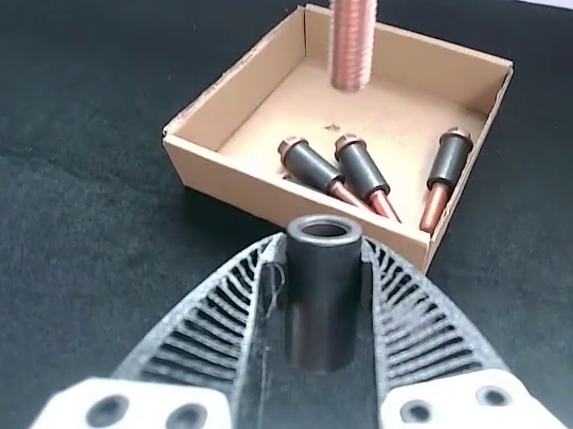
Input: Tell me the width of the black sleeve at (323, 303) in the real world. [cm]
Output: Maybe 1.8 centimeters.
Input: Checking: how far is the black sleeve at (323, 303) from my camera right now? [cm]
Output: Depth: 11.9 centimeters.
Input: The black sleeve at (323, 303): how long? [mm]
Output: I make the black sleeve at (323, 303) about 41 millimeters.
